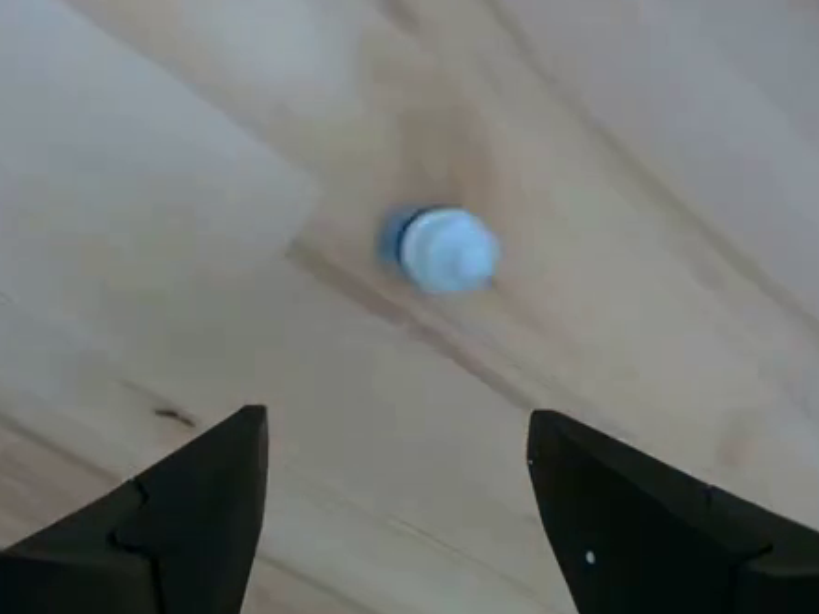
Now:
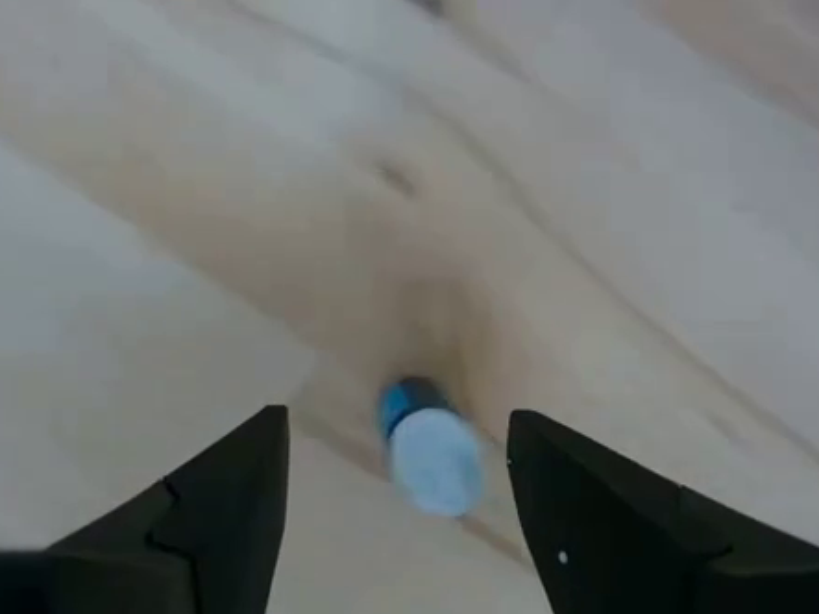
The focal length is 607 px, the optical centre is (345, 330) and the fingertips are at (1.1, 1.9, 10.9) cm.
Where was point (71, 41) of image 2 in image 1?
out of view
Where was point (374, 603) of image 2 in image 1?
[371, 441]
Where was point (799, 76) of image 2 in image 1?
out of view
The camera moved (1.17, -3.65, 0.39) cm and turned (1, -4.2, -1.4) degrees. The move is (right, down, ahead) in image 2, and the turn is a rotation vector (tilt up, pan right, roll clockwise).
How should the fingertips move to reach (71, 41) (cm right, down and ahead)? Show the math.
In image 1: out of view, so can't triangulate
Depth ≈ 12.6 cm
Right of the camera ≈ -5.8 cm
Down from the camera ≈ -6.1 cm
From the fingertips = (right, down, depth) - fingertips = (-5.8, -6.1, 12.6) - (1.1, 1.9, 10.9) = (-6.9, -8.0, 1.7) cm
Between the fingers? no
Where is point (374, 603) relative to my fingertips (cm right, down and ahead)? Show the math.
In image 1: (371, 441)
Lens distortion: small
With the camera's turn undone = (371, 441) rotated by (-1, 4.2, 1.4) degrees = (413, 454)
Disparity in y = 454 - 603 = -149 px
Pixels from centre = 454 - 330 = 124 px
Depth = (focal length · move down - pixels from centre · move ahead) / disparity = (607 · (-3.65) - 124 · 0.39) / (-149) = (-2215.55 - 48.36) / (-149) = -2263.91 / (-149) = 15.2 cm
Right of the camera = (x - centre x) · depth / focal length = (374 - 345) · 15.2 / 607 = 0.7 cm
Down from the camera = (y - centre y) · depth / focal length = (603 - 330) · 15.2 / 607 = 6.8 cm
From the fingertips = (right, down, depth) - fingertips = (0.7, 6.8, 15.2) - (1.1, 1.9, 10.9) = (-0.4, 4.9, 4.3) cm
Between the fingers? no
